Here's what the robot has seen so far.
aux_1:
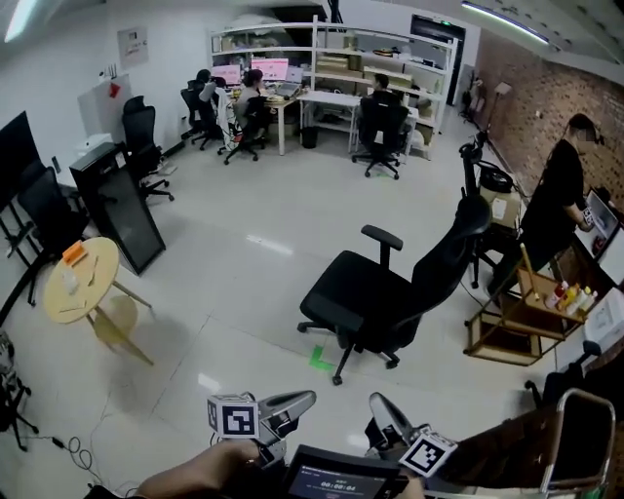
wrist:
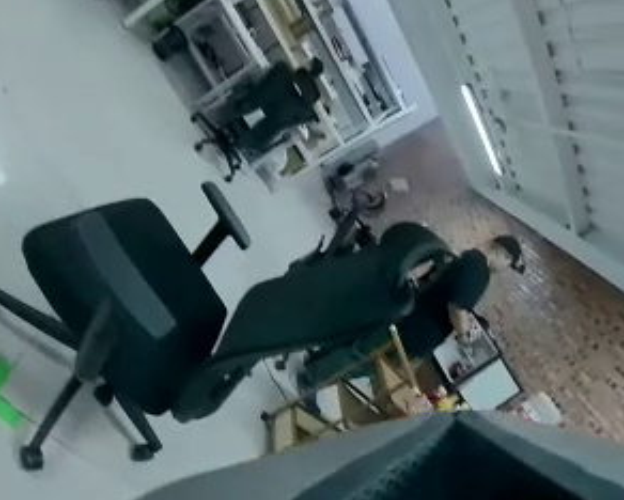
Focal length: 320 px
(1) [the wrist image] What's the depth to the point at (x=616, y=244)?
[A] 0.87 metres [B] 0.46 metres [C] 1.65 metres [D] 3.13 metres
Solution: D
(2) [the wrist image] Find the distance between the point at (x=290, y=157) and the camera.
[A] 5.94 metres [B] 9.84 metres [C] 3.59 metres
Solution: A
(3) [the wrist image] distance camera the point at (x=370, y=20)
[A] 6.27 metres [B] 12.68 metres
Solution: A
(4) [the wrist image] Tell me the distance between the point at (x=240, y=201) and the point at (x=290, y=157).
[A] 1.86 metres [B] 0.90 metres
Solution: A
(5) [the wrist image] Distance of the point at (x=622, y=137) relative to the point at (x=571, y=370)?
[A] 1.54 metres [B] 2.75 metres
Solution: B
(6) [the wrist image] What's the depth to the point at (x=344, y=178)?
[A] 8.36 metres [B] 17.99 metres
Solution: A
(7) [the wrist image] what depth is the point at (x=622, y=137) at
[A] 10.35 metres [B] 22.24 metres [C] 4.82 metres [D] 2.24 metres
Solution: D
